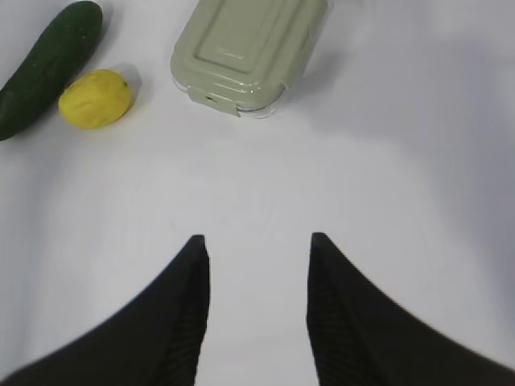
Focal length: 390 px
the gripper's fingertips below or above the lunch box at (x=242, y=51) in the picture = Below.
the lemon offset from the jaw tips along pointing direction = 263 mm.
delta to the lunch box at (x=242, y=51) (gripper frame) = 6 mm left, then 34 mm up, then 236 mm forward.
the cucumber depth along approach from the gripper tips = 320 mm.
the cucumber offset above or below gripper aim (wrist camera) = 32 mm up.
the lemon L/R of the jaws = Left.
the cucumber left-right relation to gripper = Left.
